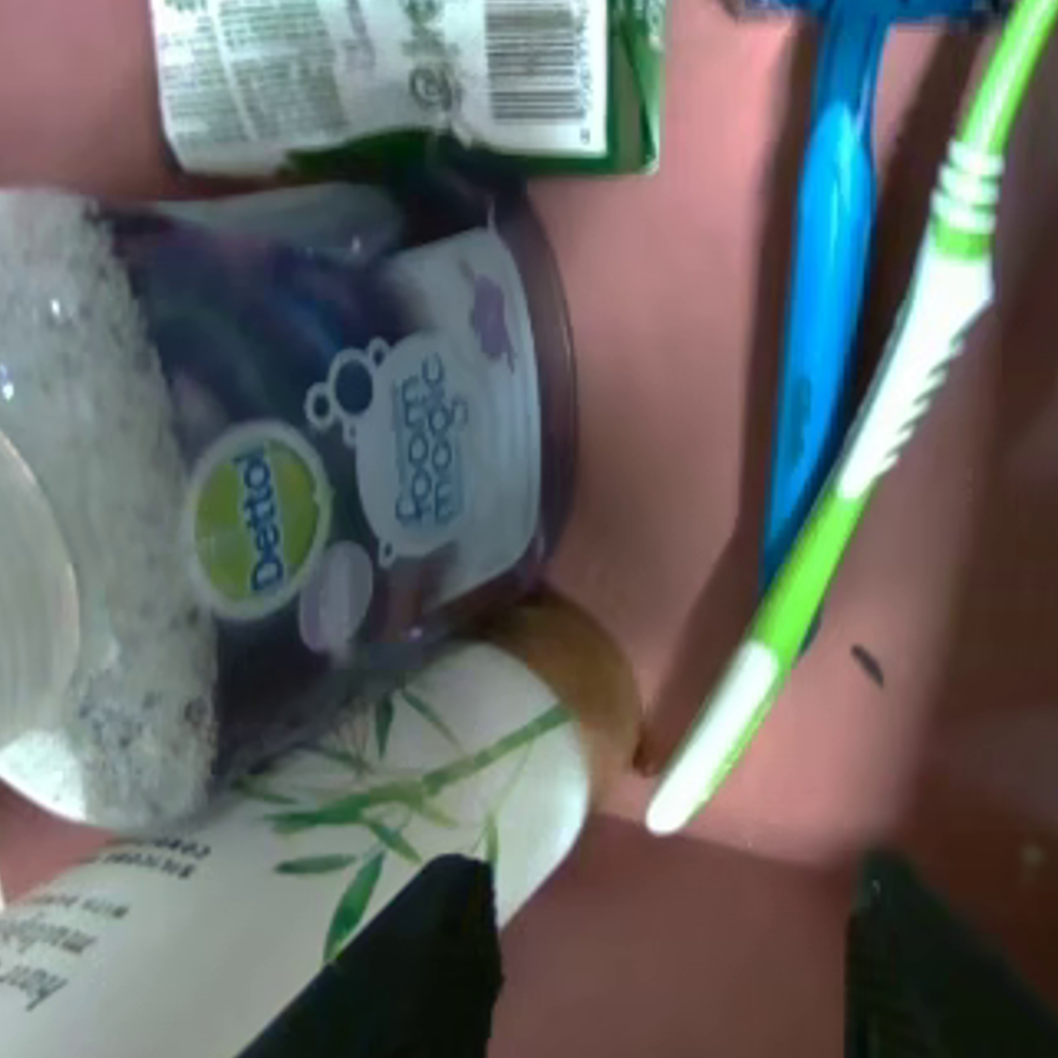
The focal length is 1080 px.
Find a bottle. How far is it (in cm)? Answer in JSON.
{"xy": [166, 463], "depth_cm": 11.6}
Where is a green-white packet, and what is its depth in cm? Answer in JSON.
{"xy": [357, 44], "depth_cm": 16.2}
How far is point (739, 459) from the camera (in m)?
0.188
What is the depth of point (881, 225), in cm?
16.7
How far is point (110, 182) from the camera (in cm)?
18.7
